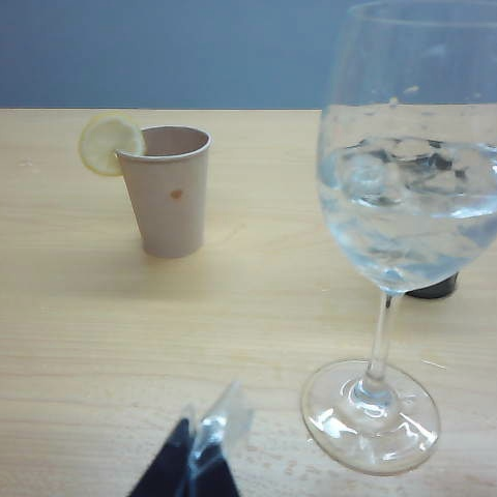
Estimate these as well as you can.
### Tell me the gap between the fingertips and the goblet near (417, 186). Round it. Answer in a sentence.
The goblet near (417, 186) is 11 cm away.

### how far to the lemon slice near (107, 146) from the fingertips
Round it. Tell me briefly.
30 cm.

